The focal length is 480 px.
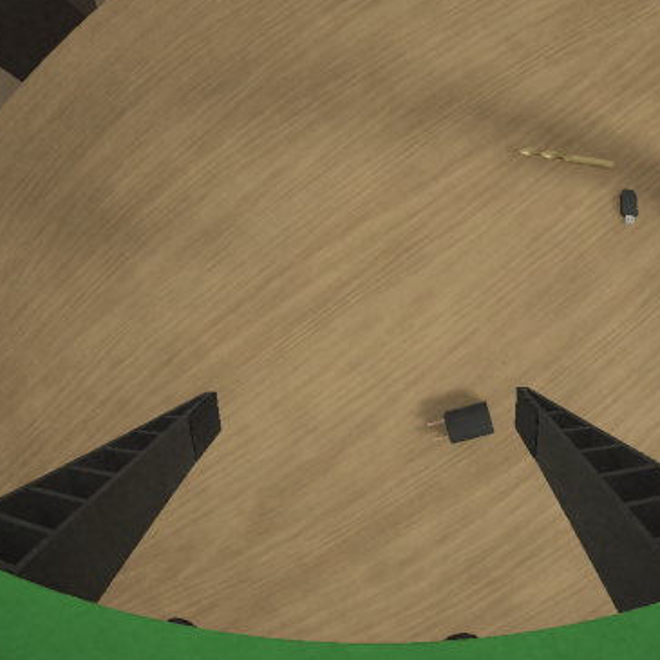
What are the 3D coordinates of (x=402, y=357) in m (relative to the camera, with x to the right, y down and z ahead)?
(0.060, 0.023, 0.395)

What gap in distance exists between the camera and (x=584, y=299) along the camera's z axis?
351 millimetres

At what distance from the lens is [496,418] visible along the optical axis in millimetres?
367

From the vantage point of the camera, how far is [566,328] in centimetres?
35.5

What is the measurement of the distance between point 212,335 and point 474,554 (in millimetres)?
307

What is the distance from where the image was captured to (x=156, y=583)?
455mm

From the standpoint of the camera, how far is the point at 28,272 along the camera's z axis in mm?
548

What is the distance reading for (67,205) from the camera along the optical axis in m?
0.53

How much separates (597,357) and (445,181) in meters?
0.20

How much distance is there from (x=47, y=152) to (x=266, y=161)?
36.6cm

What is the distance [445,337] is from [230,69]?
37.7 cm

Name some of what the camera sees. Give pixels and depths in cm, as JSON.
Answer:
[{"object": "plug", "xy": [467, 422], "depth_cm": 34.9}]

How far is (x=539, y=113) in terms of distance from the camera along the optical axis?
37.1cm

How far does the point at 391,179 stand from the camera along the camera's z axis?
1.341 ft

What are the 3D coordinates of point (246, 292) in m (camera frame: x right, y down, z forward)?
(-0.078, -0.034, 0.443)
